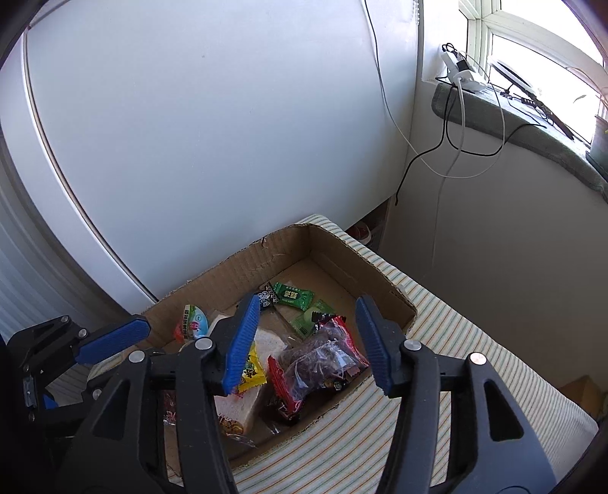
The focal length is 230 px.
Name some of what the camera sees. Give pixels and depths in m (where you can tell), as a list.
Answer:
- power strip (462,72): 0.313 m
- bread slice (247,407): 0.156 m
- shallow cardboard box (381,280): 0.214 m
- striped cloth (500,357)
- yellow packet (252,371): 0.170 m
- white rounded panel (209,133): 0.214 m

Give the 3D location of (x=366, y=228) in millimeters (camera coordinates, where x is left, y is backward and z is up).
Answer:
(-179, -672, 38)

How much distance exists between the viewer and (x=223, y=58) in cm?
17.1

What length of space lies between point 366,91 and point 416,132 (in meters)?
0.219

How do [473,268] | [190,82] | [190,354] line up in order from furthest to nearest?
1. [473,268]
2. [190,82]
3. [190,354]

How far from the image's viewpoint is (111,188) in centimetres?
16.7

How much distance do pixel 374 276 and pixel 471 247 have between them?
1.386 ft

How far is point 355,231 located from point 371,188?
7.53 inches

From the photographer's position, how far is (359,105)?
1.094 feet

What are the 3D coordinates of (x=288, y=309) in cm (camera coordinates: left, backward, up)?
(1.8, -25.6, -7.7)

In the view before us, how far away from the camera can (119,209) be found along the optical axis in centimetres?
18.4

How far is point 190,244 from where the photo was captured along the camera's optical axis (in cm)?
27.3

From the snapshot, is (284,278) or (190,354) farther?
(284,278)

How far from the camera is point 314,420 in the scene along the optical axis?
0.131 meters

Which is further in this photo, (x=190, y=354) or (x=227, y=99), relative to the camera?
(x=227, y=99)

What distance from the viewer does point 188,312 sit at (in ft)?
0.656

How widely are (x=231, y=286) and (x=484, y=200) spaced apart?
515 millimetres

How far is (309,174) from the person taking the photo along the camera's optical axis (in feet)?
1.149
